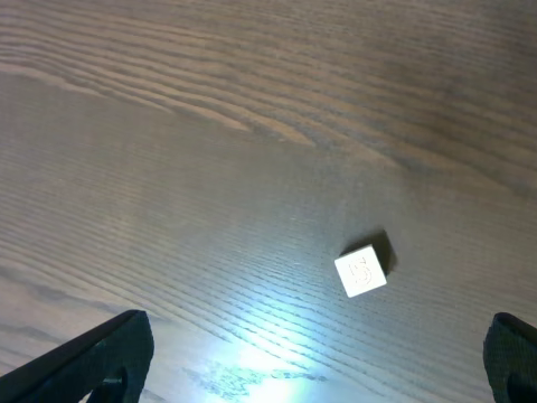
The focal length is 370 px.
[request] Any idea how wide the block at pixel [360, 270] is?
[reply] Approximately 2.9 centimeters
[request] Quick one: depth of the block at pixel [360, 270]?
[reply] Approximately 27.1 centimeters
